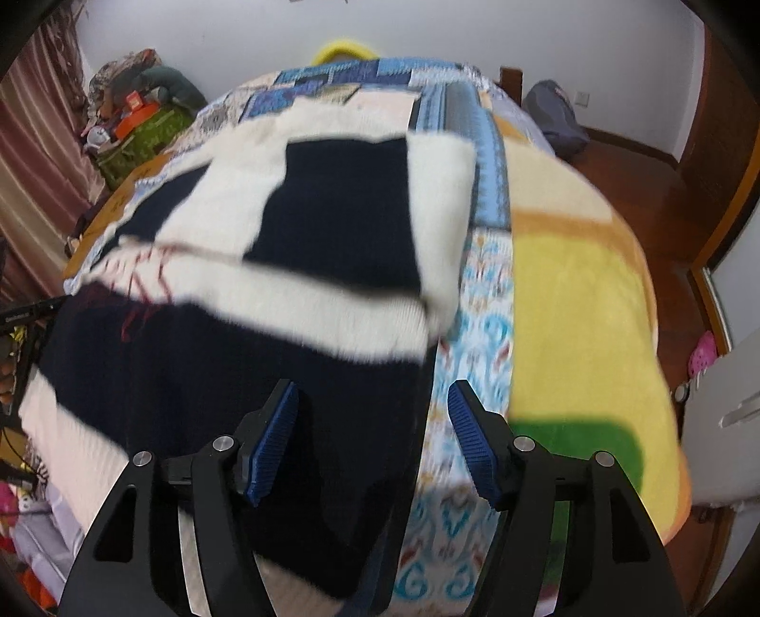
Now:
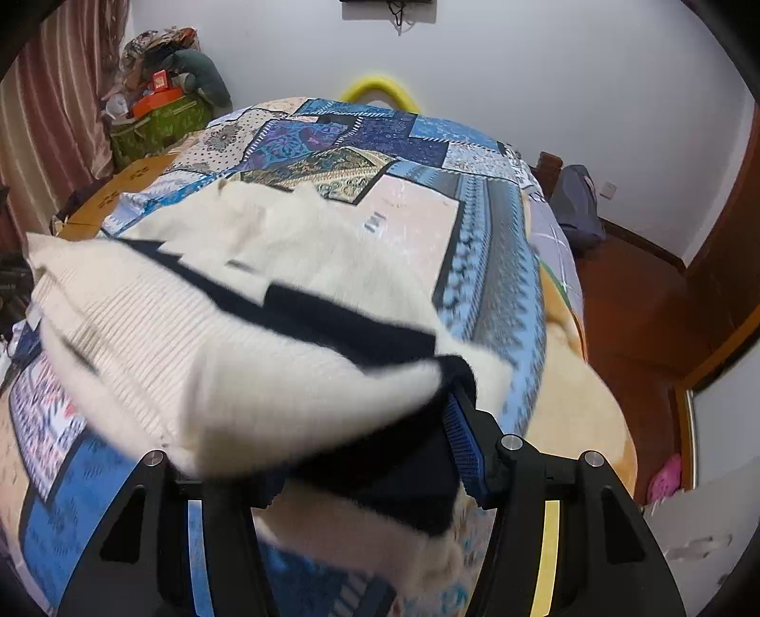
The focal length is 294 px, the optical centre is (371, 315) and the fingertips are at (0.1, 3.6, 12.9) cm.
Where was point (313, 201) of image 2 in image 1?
[309, 104]
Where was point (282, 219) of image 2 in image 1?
[288, 119]
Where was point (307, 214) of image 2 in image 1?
[306, 111]
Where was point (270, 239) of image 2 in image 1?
[282, 130]
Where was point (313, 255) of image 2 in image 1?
[317, 128]
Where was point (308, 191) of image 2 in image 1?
[304, 101]
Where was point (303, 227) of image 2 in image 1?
[306, 118]
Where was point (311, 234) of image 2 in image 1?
[312, 119]
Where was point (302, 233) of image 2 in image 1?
[306, 120]
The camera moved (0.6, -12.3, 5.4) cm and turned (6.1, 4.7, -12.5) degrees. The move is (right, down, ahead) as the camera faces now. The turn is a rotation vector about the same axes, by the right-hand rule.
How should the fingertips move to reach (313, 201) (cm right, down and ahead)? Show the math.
In image 1: (309, 104)
Lens distortion: too large to triangulate
Depth by eye ≈ 22.0 cm
Right of the camera ≈ -4.7 cm
Down from the camera ≈ -9.2 cm
Offset = (right, down, depth) - fingertips = (-4.7, -9.2, 22.0) - (0.1, 3.6, 12.9) = (-4.8, -12.8, 9.1) cm
Between the fingers? no
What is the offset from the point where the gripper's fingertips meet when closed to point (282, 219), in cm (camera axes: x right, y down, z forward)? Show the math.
In image 1: (288, 119)
Lens distortion: too large to triangulate
Depth by eye ≈ 21.4 cm
Right of the camera ≈ -7.0 cm
Down from the camera ≈ -7.6 cm
Offset = (right, down, depth) - fingertips = (-7.0, -7.6, 21.4) - (0.1, 3.6, 12.9) = (-7.1, -11.2, 8.5) cm
Between the fingers? no
